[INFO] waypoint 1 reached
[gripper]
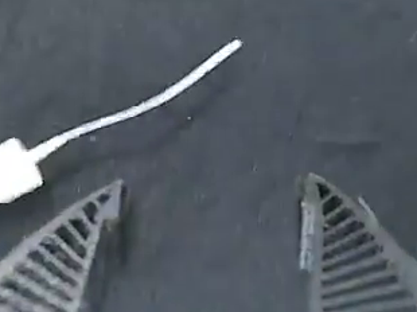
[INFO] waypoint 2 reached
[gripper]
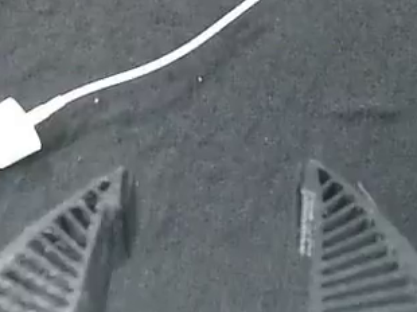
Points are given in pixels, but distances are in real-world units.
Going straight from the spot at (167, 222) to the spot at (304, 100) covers 7.7 cm.
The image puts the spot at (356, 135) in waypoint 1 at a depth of 27.4 cm.
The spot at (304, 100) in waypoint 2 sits 25.8 cm from the camera.
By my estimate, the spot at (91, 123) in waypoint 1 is 28.5 cm from the camera.
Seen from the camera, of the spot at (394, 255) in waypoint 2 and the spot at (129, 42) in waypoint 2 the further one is the spot at (129, 42) in waypoint 2.
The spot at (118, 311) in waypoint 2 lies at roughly 23.9 cm from the camera.
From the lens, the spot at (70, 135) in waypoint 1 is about 27.8 cm away.
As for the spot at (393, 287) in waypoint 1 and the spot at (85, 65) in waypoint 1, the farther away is the spot at (85, 65) in waypoint 1.
